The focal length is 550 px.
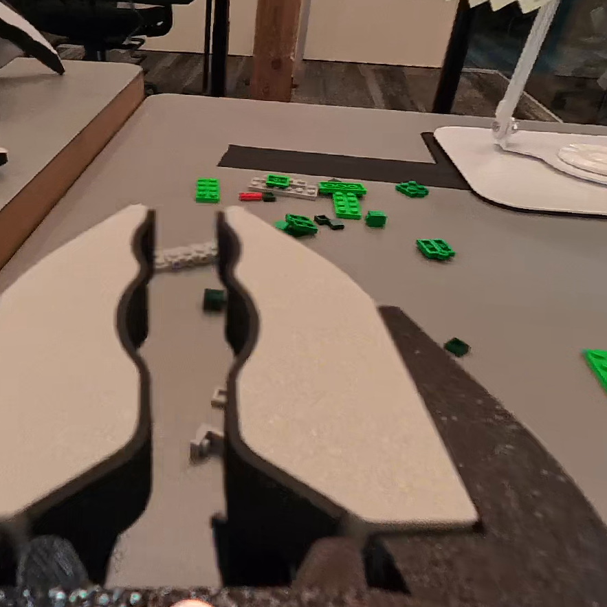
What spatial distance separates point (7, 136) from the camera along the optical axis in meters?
0.348

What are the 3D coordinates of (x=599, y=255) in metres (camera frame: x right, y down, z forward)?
(0.166, -0.033, 0.376)

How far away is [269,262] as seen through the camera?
0.351ft

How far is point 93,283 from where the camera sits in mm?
94

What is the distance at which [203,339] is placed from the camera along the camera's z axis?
0.835ft

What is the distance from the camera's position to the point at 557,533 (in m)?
0.073

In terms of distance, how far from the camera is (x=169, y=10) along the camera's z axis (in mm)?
2206

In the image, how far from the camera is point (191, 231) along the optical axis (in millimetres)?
332

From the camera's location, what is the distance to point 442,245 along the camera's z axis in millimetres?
355

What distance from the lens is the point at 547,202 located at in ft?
1.391

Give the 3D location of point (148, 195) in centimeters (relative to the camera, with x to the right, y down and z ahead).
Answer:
(-11.2, -7.7, 36.6)
